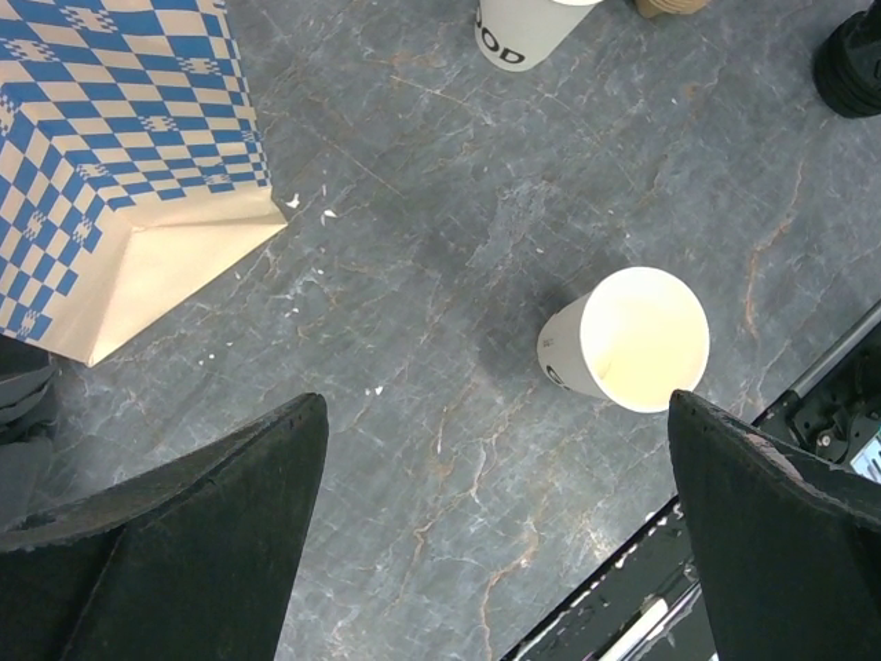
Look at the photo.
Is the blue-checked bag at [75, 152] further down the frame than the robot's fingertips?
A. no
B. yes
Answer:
A.
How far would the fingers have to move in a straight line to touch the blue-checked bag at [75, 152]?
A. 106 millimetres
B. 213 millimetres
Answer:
B.
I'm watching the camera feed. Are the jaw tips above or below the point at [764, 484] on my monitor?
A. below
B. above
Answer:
B.
